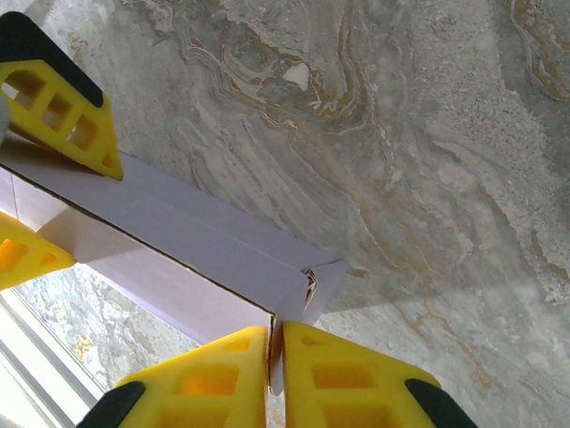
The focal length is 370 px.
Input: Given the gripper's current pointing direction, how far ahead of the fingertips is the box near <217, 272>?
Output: The box near <217, 272>: 0.023 m.
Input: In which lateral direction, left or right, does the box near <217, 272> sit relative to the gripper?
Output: Left, judging by the image.
